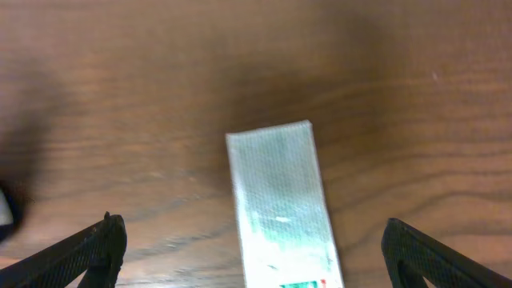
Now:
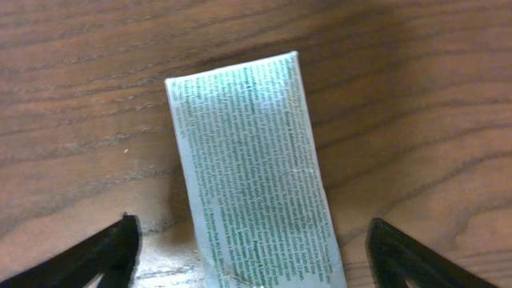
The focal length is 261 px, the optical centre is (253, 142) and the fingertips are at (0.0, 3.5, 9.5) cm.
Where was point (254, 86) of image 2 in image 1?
[281, 140]
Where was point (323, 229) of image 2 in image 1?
[324, 234]
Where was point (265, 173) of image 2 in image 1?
[287, 196]
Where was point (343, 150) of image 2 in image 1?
[341, 185]
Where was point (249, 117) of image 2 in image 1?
[277, 161]
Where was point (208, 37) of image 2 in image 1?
[250, 106]
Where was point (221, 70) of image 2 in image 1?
[261, 130]
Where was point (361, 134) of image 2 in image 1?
[354, 175]
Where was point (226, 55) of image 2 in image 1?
[262, 118]
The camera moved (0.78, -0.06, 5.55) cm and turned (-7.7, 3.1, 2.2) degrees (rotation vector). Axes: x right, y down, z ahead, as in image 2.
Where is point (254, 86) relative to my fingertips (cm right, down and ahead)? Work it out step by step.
Same point in image 1: (281, 140)
Lens distortion: small
With the camera's turn undone = (281, 140) rotated by (7.7, -3.1, -2.2) degrees = (266, 104)
Parallax in y = 104 - 86 = 18 px
Pixels from centre = 104 - 142 = -38 px
Depth = (focal length * move down - pixels from centre * move ahead) / parallax = (261 * (-0.06) - (-38) * 5.55) / 18 = (-15.66 - (-210.9)) / 18 = 195.24 / 18 = 10.8 cm
Right of the camera = (x - centre x) * depth / focal length = (254 - 253) * 10.8 / 261 = 0.0 cm
Down from the camera = (y - centre y) * depth / focal length = (86 - 142) * 10.8 / 261 = -2.3 cm
From the fingertips = (right, down, depth) - fingertips = (0.0, -2.3, 10.8) - (0.0, 3.5, 9.5) = (0.0, -5.8, 1.3) cm
Between the fingers? no
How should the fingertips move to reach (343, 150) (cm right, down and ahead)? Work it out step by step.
Same point in image 1: (341, 185)
Lens distortion: small
With the camera's turn undone = (341, 185) rotated by (7.7, -3.1, -2.2) degrees = (325, 146)
Parallax in x = 325 - 343 = -18 px
Pixels from centre = 325 - 253 = 72 px
Depth = (focal length * move right - pixels from centre * move ahead) / parallax = (261 * 0.78 - 72 * 5.55) / (-18) = (203.58 - 399.6) / (-18) = -196.02 / (-18) = 10.9 cm
Right of the camera = (x - centre x) * depth / focal length = (343 - 253) * 10.9 / 261 = 3.8 cm
Down from the camera = (y - centre y) * depth / focal length = (150 - 142) * 10.9 / 261 = 0.3 cm
From the fingertips = (right, down, depth) - fingertips = (3.8, 0.3, 10.9) - (0.0, 3.5, 9.5) = (3.8, -3.2, 1.4) cm
Between the fingers? no
